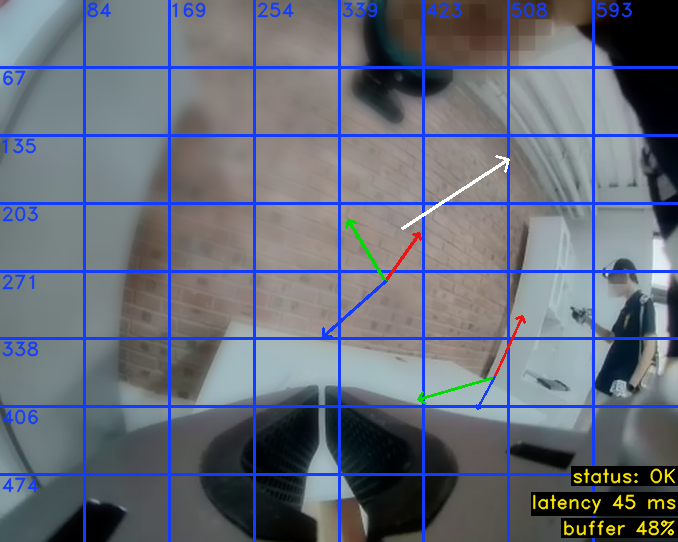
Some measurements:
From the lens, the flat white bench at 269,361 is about 48.1 cm away.
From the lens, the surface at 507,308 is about 134.5 cm away.
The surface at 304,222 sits 72.8 cm from the camera.
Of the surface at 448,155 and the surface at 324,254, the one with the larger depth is the surface at 448,155.
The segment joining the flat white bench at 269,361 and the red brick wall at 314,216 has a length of 51.3 cm.
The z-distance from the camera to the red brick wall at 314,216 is 74.1 cm.
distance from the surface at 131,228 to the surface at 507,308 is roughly 211.7 cm
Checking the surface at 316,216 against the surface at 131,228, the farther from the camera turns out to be the surface at 316,216.
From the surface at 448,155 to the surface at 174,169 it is 122.0 cm.
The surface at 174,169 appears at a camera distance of 54.0 cm.
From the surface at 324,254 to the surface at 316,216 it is 14.4 cm.
